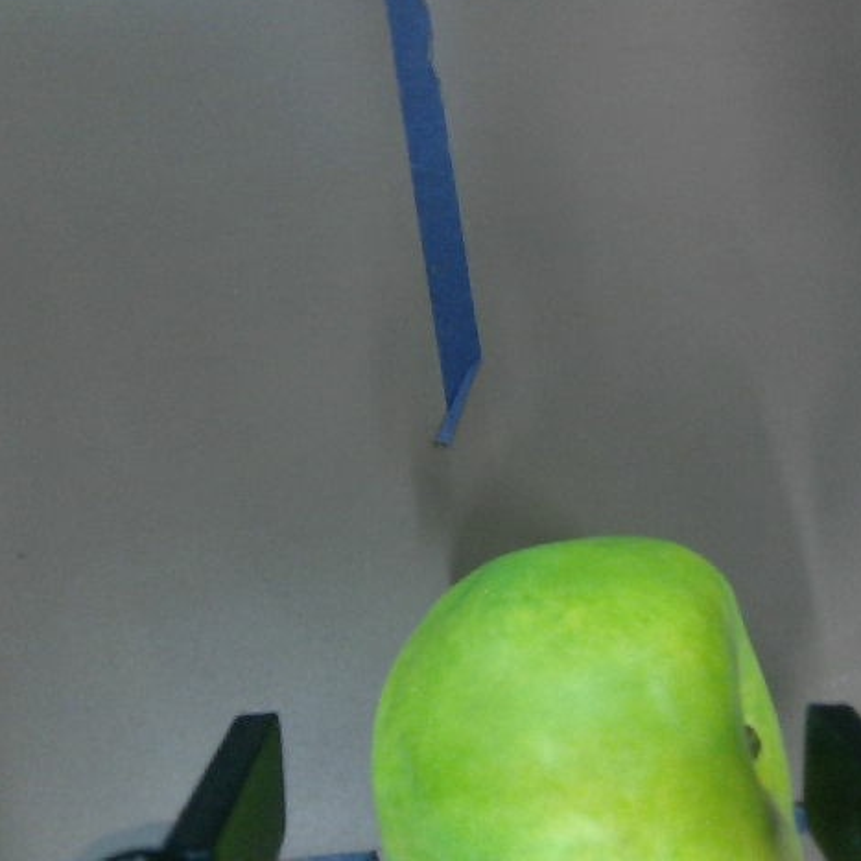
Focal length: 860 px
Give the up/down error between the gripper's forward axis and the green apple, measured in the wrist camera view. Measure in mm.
up 12 millimetres
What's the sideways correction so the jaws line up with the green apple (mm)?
right 5 millimetres
